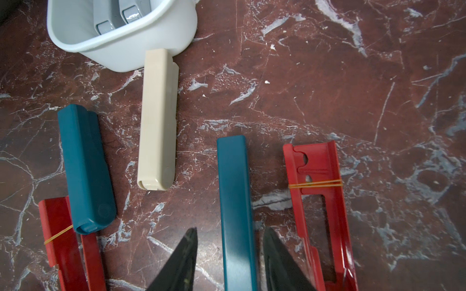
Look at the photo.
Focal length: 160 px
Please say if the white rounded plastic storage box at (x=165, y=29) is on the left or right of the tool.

Measured against the claw, the white rounded plastic storage box at (x=165, y=29) lies left.

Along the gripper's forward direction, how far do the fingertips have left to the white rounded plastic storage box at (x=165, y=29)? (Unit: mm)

For the fingertips to be even with the white rounded plastic storage box at (x=165, y=29), the arm must advance 136 mm.

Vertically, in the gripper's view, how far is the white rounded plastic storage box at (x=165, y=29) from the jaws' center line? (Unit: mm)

In the gripper frame, the vertical correction needed to align with the white rounded plastic storage box at (x=165, y=29) is 111 mm up.

